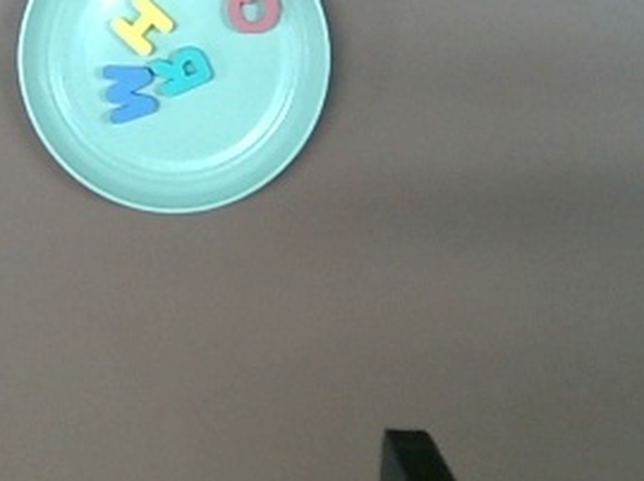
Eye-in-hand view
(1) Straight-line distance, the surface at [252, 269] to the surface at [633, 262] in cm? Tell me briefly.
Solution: ~26.3 centimetres
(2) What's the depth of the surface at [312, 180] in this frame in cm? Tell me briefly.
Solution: Depth: 63.9 centimetres.
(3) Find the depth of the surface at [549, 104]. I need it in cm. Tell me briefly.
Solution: Around 64.7 centimetres.
